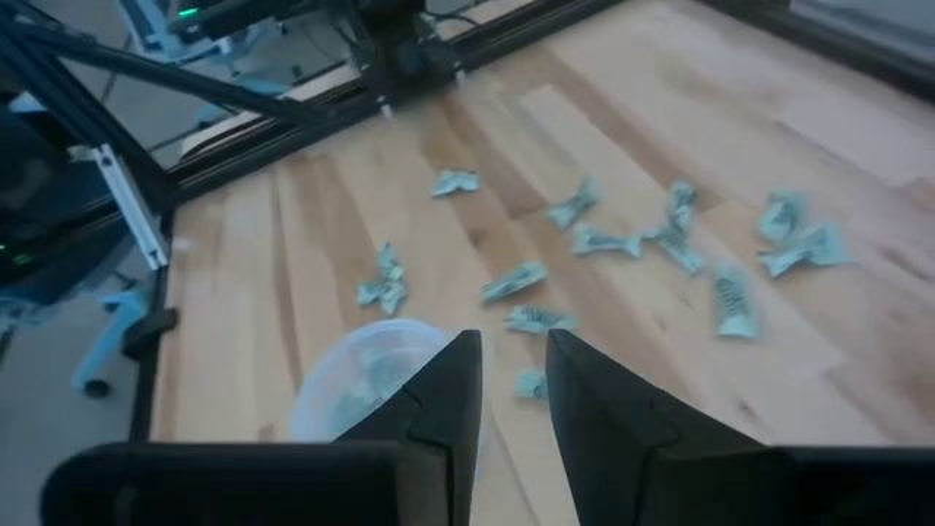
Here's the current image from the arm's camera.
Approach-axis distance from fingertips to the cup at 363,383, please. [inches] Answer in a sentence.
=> Projected onto the approach axis, the distance from the fingertips to the cup at 363,383 comes to 6.7 inches.
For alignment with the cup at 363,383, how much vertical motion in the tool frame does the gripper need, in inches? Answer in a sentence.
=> In the wrist camera image, the vertical offset of the cup at 363,383 from the gripper's pointing line is 5.0 inches down.
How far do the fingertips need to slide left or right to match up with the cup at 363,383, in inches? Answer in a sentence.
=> With respect to the gripper tips, the lateral displacement of the cup at 363,383 is 3.1 inches left.
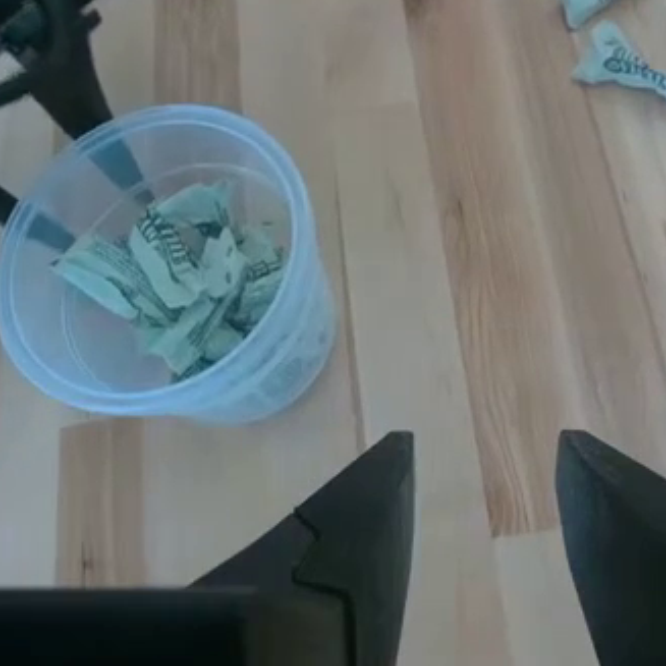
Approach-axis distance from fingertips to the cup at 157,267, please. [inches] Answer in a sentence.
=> Projected onto the approach axis, the distance from the fingertips to the cup at 157,267 comes to 5.2 inches.
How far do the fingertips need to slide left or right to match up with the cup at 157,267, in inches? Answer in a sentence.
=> With respect to the gripper tips, the lateral displacement of the cup at 157,267 is 4.1 inches left.
